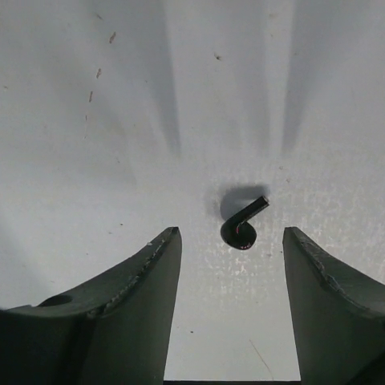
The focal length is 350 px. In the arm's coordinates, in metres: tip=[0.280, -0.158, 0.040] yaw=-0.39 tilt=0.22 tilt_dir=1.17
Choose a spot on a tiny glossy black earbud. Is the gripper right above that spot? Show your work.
Tiny glossy black earbud: at (243, 226)
Going straight down, the gripper lands at: (231, 194)
Error right in the picture ≈ 0.007 m
Error up in the picture ≈ -0.020 m
Picture right, in the arm's axes = (cos(yaw), sin(yaw)) = (cos(-0.39), sin(-0.39)) = (0.925, -0.380)
Picture up, in the arm's axes = (-sin(yaw), cos(yaw)) = (0.380, 0.925)
Move = error right × picture right + error up × picture up = 0.007 × (0.925, -0.380) + (-0.020) × (0.380, 0.925) = (-0.001, -0.021) m
Target = tip + move = (0.280, -0.158) + (-0.001, -0.021) = (0.279, -0.179) m
Length of the move = √((-0.001)² + (-0.021)²) = 0.021 m
Lined up (within 0.02 m)? 0.021 ≥ 0.02, so no
